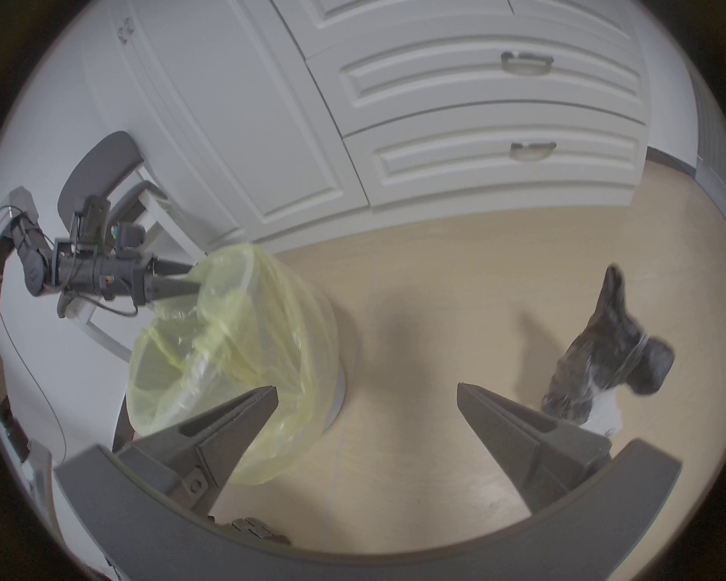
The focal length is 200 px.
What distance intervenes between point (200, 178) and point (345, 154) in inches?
18.94

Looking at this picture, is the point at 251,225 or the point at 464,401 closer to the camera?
the point at 464,401

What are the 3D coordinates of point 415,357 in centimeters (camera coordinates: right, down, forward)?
(8.3, 10.4, 29.2)

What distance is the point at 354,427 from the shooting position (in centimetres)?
25.5

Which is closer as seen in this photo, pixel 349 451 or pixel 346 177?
pixel 349 451

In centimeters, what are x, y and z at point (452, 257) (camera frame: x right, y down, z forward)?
(18.9, -7.0, 38.9)

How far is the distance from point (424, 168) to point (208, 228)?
77.9 cm

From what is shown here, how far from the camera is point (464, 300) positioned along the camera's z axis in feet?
1.05

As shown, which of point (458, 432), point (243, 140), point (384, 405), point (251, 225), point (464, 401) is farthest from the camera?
point (251, 225)

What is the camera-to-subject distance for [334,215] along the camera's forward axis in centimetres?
53.2

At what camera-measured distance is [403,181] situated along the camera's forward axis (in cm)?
41.3

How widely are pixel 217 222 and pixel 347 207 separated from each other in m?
0.50

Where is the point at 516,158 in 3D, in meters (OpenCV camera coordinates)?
(0.328, -0.281, 0.299)

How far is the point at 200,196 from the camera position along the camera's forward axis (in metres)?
0.51

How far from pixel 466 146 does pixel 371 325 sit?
41.1 cm

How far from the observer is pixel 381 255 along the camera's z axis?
474 mm

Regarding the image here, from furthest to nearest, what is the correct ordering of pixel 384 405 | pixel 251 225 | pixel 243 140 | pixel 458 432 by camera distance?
pixel 251 225, pixel 243 140, pixel 384 405, pixel 458 432

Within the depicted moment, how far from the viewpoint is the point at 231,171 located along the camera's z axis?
0.43 m

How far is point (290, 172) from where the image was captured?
17.04 inches

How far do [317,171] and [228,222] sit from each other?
1.322ft

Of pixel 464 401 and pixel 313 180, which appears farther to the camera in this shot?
pixel 313 180

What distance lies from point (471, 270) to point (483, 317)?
107 mm

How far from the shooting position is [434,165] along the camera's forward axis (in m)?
0.37
